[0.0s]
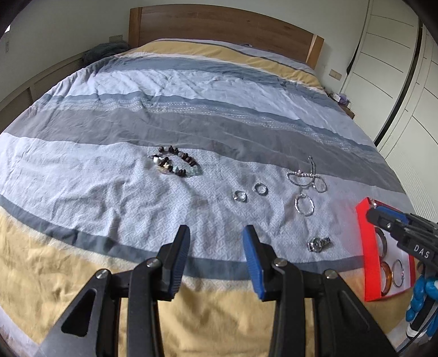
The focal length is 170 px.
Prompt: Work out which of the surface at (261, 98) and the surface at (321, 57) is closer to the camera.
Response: the surface at (261, 98)

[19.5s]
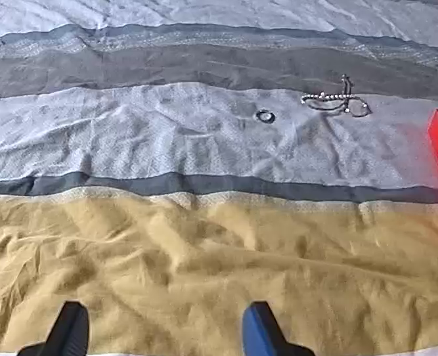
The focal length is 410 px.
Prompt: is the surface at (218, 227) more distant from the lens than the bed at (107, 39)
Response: nope

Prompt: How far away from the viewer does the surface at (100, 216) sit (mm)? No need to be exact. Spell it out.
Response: three hundred sixty-four millimetres

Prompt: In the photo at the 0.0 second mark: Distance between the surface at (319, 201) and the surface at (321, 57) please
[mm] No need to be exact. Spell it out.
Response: one thousand eight hundred sixty-eight millimetres

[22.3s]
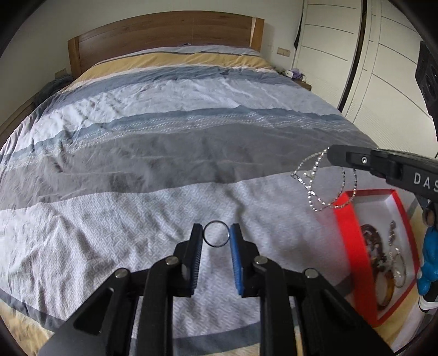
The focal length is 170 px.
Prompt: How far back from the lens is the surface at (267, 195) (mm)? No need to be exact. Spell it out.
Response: two hundred twenty-three millimetres

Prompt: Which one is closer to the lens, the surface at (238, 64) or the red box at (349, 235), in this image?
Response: the red box at (349, 235)

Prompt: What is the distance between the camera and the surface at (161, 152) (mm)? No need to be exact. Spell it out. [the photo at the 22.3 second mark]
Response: two hundred sixty-six millimetres

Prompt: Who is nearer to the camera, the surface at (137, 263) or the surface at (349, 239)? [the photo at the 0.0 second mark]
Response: the surface at (137, 263)

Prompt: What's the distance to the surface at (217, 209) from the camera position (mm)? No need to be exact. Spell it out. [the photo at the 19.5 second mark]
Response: three hundred seventy-eight millimetres

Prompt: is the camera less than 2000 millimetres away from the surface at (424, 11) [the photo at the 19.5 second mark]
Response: yep

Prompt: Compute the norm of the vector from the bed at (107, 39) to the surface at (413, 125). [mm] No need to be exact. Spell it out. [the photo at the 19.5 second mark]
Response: five hundred sixteen millimetres

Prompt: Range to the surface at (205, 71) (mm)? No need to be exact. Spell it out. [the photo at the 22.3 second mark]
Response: seven hundred eleven millimetres

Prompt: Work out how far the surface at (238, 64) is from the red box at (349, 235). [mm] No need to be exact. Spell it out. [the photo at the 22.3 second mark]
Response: one thousand one hundred ninety-seven millimetres

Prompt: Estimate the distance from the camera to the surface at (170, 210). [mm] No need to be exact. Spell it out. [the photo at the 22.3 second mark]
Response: one hundred ninety-six millimetres

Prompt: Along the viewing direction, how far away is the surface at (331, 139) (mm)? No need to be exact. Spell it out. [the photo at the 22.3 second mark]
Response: three hundred fifty millimetres

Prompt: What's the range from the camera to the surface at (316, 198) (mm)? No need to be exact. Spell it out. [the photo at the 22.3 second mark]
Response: two hundred twenty-one millimetres

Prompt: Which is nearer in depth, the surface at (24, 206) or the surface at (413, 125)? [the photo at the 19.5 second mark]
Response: the surface at (24, 206)

